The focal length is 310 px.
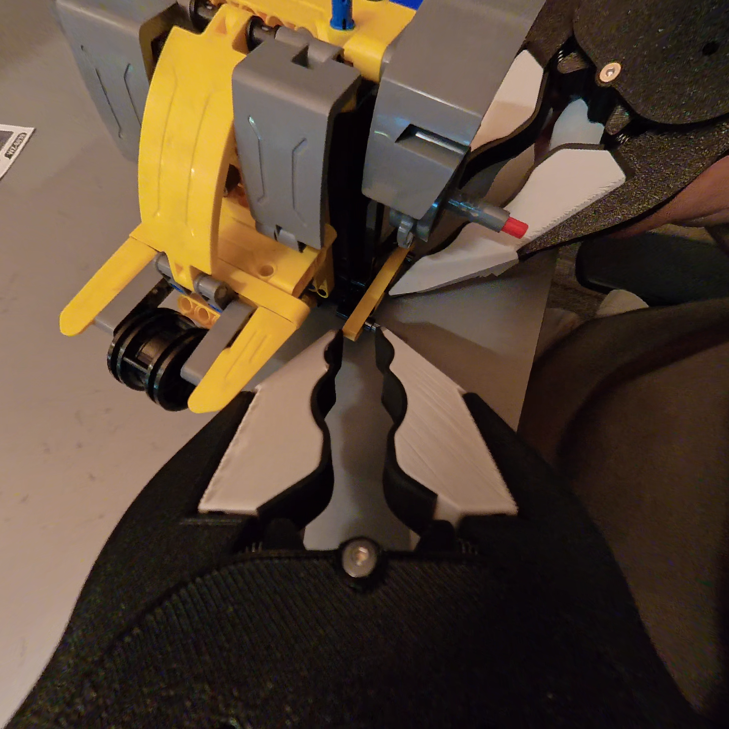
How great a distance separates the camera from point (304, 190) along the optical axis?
79 millimetres

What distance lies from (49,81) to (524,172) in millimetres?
384

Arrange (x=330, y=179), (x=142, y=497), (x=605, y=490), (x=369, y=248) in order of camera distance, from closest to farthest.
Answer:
(x=142, y=497) < (x=330, y=179) < (x=369, y=248) < (x=605, y=490)

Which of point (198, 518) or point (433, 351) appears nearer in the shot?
point (198, 518)

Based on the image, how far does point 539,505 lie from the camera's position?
0.064 metres

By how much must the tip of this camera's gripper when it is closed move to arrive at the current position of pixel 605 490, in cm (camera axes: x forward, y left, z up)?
(2.1, -13.7, -8.6)

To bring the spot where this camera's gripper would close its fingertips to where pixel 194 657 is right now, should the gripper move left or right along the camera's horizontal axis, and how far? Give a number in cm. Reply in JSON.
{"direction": "left", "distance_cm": 2.3}

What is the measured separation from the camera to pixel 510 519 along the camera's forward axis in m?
0.062

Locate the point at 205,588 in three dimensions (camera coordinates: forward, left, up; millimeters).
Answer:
(48, 25, -35)

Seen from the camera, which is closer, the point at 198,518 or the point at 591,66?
the point at 198,518

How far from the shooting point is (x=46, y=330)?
17.2 centimetres

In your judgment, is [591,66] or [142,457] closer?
[591,66]

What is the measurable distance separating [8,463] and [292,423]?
16.7 centimetres

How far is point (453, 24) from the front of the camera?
70mm

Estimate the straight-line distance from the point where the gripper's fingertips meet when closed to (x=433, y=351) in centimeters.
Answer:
4.6

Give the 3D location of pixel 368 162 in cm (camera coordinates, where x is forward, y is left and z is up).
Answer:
(8.2, -0.1, 5.4)

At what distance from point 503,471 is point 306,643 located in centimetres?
5.2

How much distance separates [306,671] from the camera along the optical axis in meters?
0.040

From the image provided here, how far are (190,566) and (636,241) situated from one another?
0.433m

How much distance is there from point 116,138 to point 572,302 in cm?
128.1

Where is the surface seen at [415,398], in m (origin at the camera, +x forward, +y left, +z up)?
(0.093, -0.016, -0.010)

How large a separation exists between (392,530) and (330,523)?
2.9cm

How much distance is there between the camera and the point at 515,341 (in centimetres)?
17.8

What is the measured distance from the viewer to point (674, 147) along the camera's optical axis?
102mm

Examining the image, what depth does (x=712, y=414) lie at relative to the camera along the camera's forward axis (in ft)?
0.530

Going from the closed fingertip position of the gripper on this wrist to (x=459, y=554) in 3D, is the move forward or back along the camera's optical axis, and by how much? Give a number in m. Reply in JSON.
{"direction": "back", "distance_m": 0.100}

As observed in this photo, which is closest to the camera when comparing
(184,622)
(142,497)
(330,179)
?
(184,622)
